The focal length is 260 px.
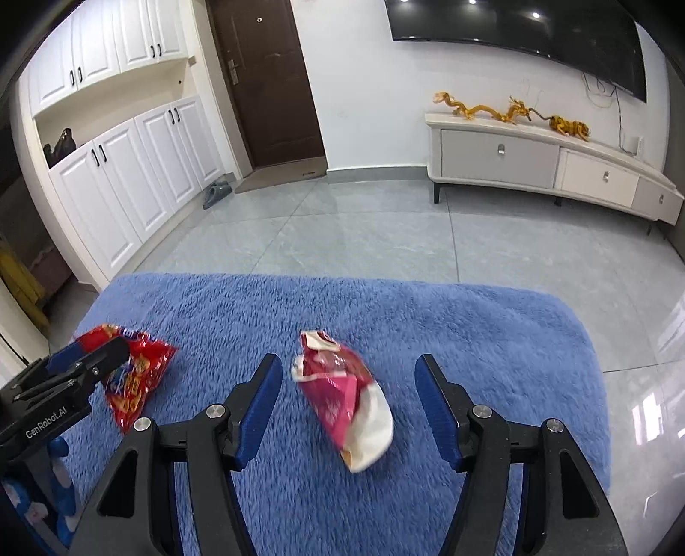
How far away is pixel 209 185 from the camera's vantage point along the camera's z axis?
6.229ft

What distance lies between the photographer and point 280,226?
1262 millimetres

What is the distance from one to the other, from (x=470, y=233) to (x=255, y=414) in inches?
42.08

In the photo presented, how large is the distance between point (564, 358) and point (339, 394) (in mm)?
134

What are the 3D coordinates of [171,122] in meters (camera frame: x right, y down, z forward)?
(-1.323, -1.269, 1.336)

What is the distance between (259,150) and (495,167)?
1985mm

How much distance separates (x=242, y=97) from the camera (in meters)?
1.691

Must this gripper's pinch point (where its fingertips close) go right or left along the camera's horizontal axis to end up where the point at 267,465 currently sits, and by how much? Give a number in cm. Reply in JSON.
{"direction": "left", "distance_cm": 4.3}

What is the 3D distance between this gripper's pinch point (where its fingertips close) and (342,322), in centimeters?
4.1

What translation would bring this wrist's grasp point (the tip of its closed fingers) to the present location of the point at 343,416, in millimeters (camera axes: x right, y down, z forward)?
(-3, 17, -26)

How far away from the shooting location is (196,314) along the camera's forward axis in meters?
0.198

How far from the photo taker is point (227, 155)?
6.329ft

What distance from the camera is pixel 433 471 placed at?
9.7cm

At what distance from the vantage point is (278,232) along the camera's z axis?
1.227 meters

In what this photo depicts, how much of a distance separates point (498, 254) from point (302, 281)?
895 millimetres

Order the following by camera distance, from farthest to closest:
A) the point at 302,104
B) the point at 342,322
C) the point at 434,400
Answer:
the point at 302,104, the point at 342,322, the point at 434,400

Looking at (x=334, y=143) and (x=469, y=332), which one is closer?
(x=469, y=332)

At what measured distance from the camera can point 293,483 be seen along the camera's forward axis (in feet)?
0.336

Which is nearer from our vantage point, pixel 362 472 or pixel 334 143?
pixel 362 472

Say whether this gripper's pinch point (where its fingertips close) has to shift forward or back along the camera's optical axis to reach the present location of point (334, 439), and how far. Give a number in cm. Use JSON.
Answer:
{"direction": "back", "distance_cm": 2.7}

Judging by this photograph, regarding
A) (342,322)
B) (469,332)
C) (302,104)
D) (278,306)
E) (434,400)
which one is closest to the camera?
(434,400)

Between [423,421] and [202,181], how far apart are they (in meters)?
2.317

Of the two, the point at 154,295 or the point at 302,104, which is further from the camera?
the point at 302,104

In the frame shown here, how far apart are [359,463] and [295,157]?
7.730 ft

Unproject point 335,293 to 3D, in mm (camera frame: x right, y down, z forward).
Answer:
(-9, 1, 184)

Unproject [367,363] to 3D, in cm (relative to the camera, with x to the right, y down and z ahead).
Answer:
(1.1, 4.1, 14.5)

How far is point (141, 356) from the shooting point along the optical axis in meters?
0.147
